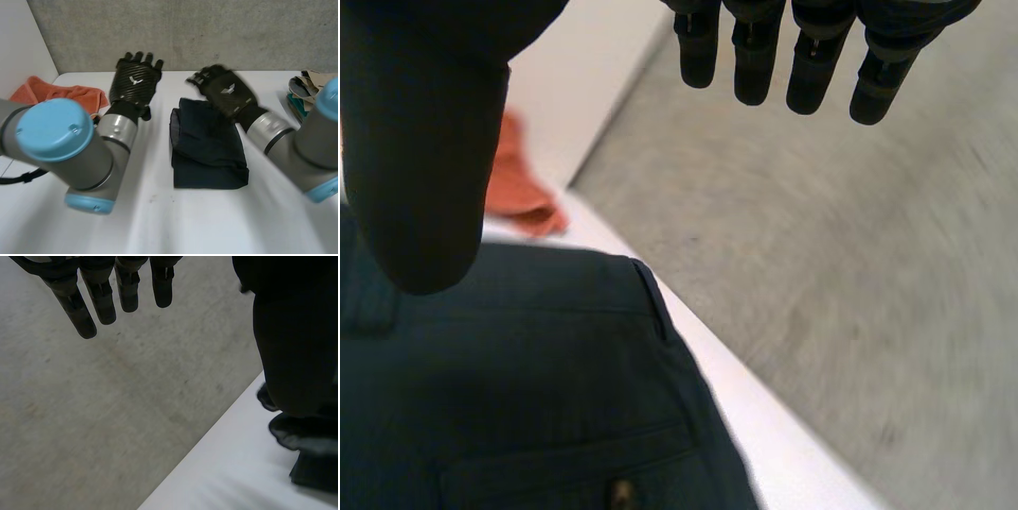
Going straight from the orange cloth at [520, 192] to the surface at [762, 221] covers 38.1 centimeters.
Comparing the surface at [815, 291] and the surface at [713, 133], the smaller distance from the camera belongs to the surface at [815, 291].
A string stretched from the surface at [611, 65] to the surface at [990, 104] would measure 65.9 centimeters.
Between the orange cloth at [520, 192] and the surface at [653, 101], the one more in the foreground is the orange cloth at [520, 192].
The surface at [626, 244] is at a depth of 85.0 centimeters.
